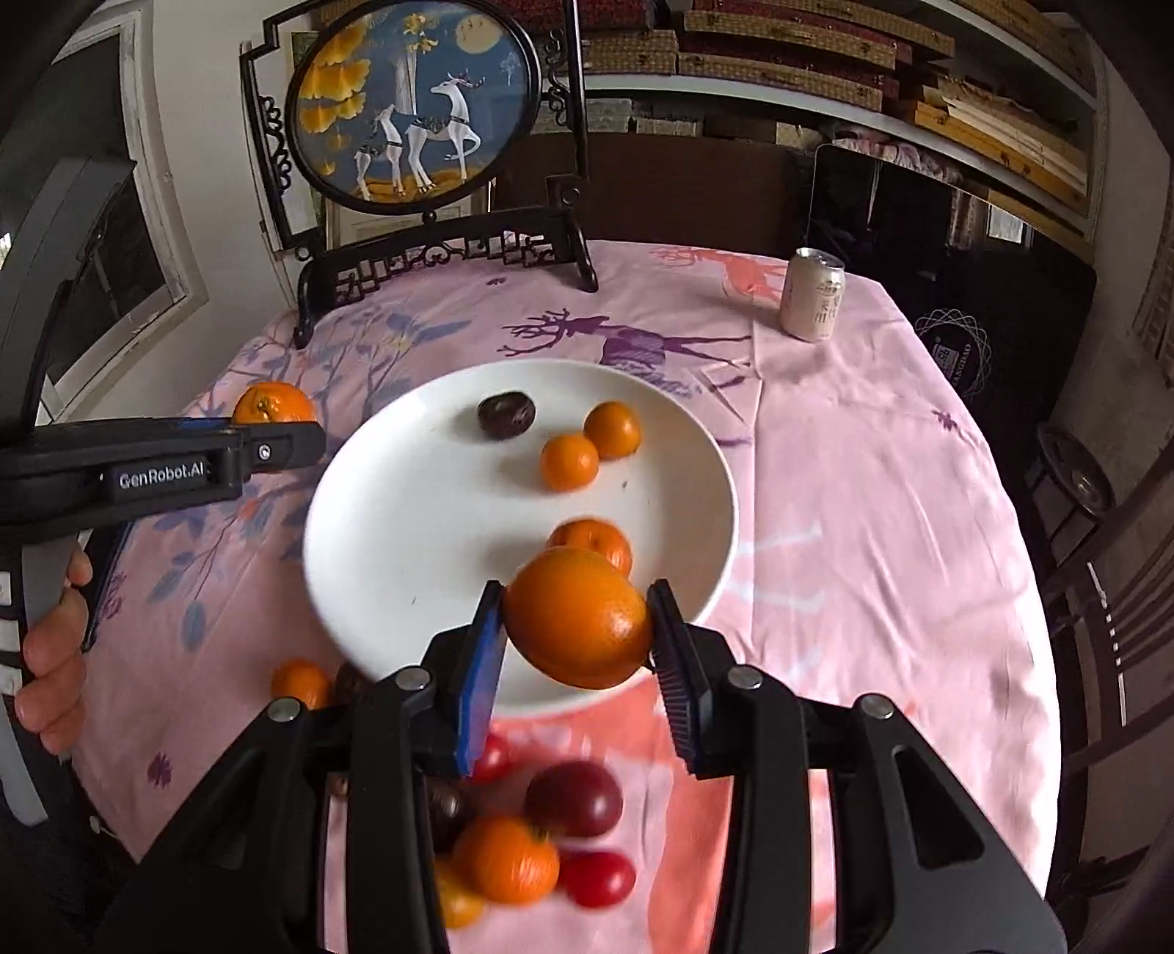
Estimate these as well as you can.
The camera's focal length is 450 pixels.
Quick check: width of the large orange mandarin at pixel [577, 617]? Measure in m. 0.038 m
When you look at this picture and think about how far things are from the camera, which would you say is nearer, the can or the large orange mandarin at pixel [577, 617]? The large orange mandarin
